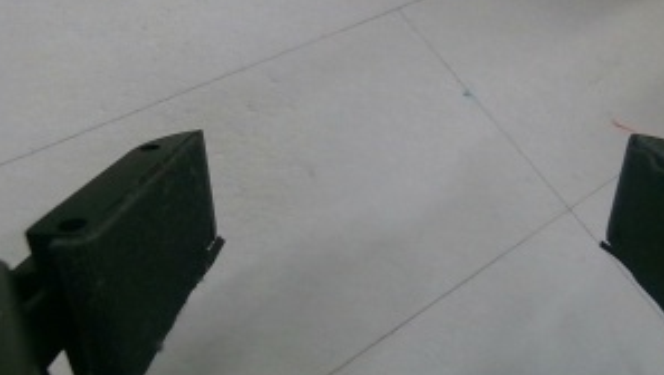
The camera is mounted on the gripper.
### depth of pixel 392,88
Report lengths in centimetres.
approx. 15.9 cm

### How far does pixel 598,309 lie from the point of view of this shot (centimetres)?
approx. 12.7 cm

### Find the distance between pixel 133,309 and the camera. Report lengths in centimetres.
approx. 7.4 cm

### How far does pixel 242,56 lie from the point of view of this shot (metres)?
approx. 0.161 m

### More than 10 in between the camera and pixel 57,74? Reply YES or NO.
NO

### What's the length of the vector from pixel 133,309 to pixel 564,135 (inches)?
approx. 5.4 in

